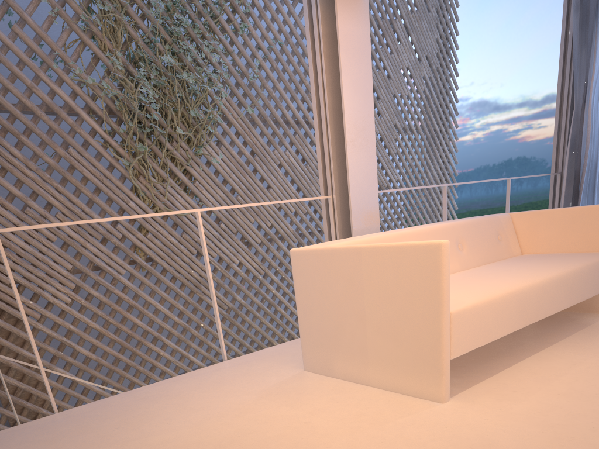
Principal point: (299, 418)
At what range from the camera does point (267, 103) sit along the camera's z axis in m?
3.27

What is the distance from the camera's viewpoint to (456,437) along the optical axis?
3.05ft

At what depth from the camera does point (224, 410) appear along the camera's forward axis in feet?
3.98

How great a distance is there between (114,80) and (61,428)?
7.48 ft

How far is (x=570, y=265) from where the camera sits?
138 cm

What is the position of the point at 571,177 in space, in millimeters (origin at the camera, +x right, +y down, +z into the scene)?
(1524, -1350, 2699)

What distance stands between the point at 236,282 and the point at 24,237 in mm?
1339

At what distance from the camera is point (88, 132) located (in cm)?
377

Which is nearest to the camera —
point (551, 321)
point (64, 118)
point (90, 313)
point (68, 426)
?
point (68, 426)

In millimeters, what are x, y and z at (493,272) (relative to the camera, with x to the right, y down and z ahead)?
(552, -413, 1369)

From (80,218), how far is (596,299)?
2456 millimetres

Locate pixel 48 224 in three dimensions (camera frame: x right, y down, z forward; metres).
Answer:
(-0.65, -0.50, 1.25)

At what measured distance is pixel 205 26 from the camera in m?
2.85

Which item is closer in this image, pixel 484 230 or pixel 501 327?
pixel 501 327

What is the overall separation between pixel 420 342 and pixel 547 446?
356mm

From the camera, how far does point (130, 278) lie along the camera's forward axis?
113 inches

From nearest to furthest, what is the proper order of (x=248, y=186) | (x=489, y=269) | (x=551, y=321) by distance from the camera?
1. (x=489, y=269)
2. (x=551, y=321)
3. (x=248, y=186)

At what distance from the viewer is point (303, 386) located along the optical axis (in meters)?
1.31

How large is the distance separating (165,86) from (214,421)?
255 centimetres

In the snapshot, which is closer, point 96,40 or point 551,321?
point 551,321

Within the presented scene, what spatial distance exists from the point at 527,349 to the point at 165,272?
234cm

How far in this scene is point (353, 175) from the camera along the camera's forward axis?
172 cm

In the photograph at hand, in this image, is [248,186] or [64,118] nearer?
[64,118]
